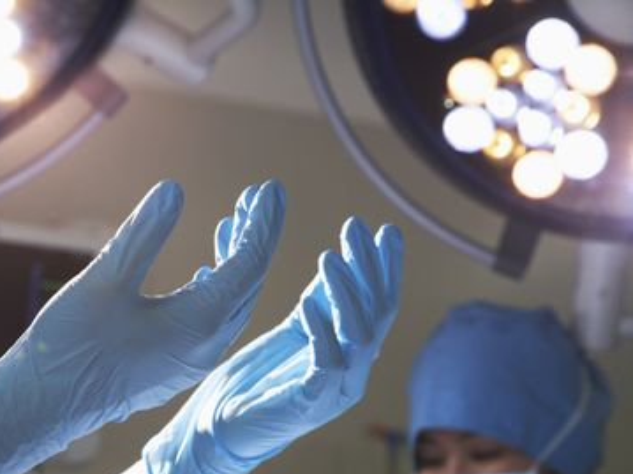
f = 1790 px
Input: Along the viewing direction, how far away is the blue surgical cap at pixel x=512, y=386? Give it in metres.
Output: 1.91
